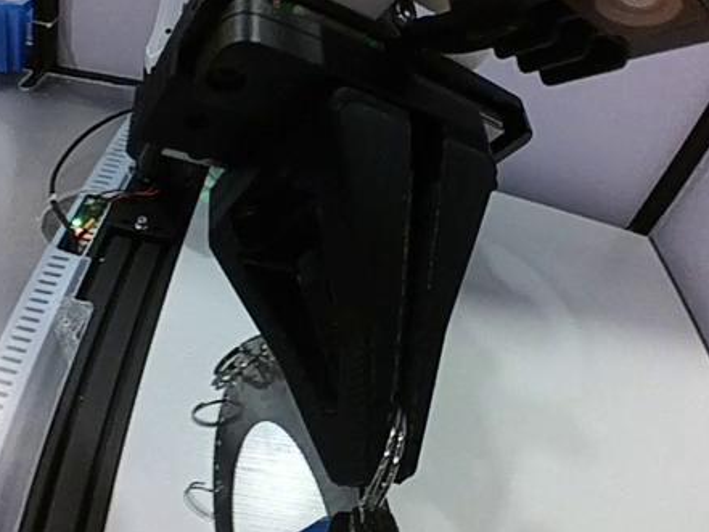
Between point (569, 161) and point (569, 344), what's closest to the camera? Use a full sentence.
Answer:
Of point (569, 161) and point (569, 344), the shallower in depth is point (569, 344).
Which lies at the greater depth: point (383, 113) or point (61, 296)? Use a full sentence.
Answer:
Measured from the camera, the farther of point (383, 113) and point (61, 296) is point (61, 296).
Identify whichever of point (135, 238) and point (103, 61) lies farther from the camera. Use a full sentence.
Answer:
Between point (135, 238) and point (103, 61), the object deeper in the scene is point (103, 61).
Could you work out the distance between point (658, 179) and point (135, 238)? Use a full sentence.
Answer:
The 3D distance between point (658, 179) and point (135, 238) comes to 82.1cm.
